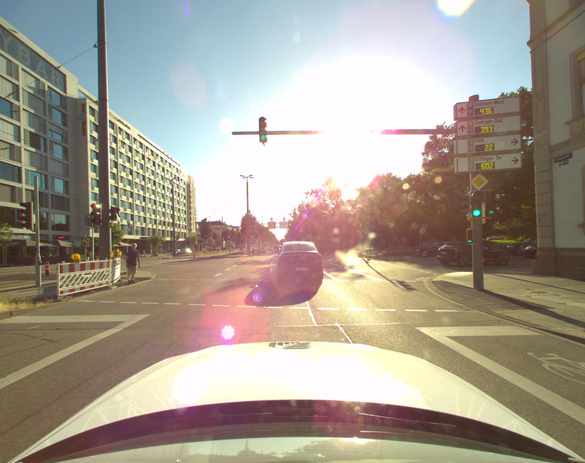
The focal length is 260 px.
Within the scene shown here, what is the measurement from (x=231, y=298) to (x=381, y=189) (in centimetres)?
5660

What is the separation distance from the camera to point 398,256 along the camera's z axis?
90.4 ft

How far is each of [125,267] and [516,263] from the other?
72.6ft

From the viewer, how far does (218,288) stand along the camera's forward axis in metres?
9.36

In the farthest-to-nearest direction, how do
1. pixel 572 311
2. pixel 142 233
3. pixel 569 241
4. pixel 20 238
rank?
pixel 142 233
pixel 20 238
pixel 569 241
pixel 572 311

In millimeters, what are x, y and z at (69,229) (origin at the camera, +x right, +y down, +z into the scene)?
(-41479, -249, 46612)

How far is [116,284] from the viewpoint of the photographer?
10.2 m

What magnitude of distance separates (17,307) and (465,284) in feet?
43.6

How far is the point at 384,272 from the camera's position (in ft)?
45.0

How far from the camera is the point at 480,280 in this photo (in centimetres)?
976

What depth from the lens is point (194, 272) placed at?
1495 centimetres

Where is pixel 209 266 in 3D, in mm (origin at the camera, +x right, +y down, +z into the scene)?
(-6413, 2642, 19501)

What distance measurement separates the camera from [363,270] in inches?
580

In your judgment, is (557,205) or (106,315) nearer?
(106,315)

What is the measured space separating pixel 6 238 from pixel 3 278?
109 ft

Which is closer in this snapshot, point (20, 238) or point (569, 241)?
point (569, 241)

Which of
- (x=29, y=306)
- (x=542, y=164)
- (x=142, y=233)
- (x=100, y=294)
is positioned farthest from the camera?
(x=142, y=233)

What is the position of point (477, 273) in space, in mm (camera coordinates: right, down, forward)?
(8433, 1913, 11872)

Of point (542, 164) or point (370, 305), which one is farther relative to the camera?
point (542, 164)

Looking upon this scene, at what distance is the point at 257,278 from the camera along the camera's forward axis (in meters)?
12.1

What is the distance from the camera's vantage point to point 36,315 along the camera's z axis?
582 cm

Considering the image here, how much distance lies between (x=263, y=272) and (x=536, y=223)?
1254cm

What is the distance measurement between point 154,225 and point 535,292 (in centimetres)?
8186
